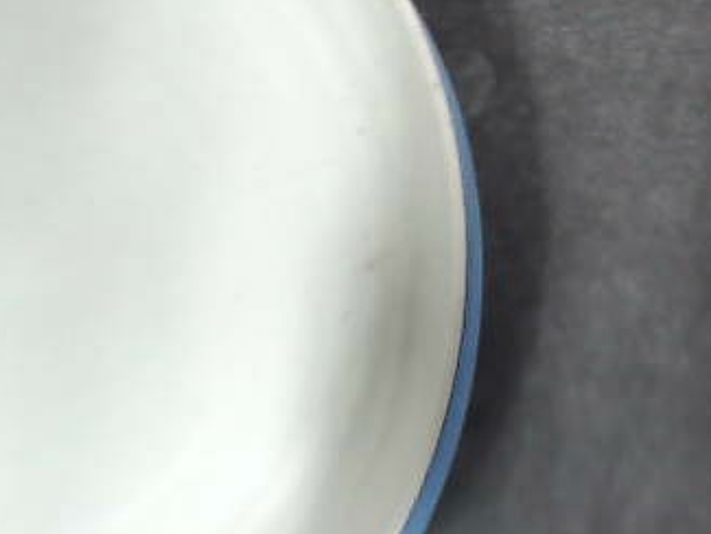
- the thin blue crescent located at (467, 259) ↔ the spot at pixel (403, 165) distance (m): 0.024
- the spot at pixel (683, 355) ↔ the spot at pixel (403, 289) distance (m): 0.051
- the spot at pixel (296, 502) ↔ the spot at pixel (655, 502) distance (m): 0.064
